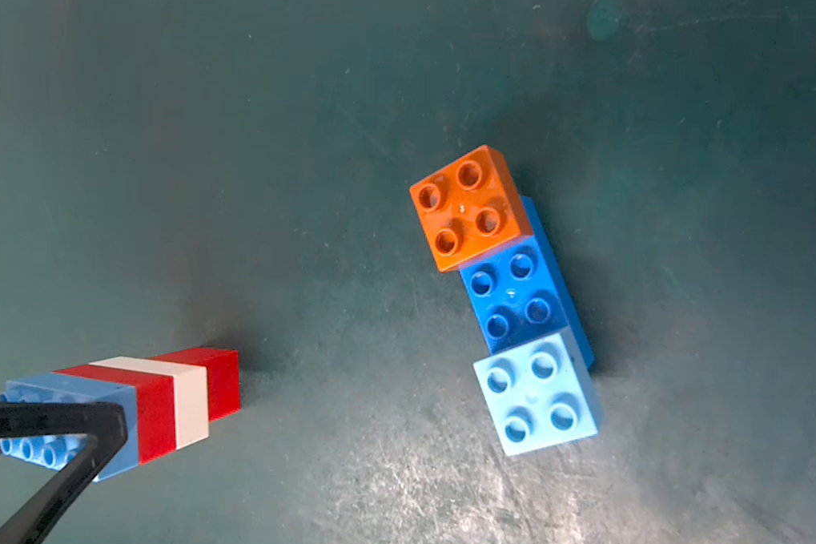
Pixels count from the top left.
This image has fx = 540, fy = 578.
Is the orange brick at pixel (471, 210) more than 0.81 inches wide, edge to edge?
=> yes
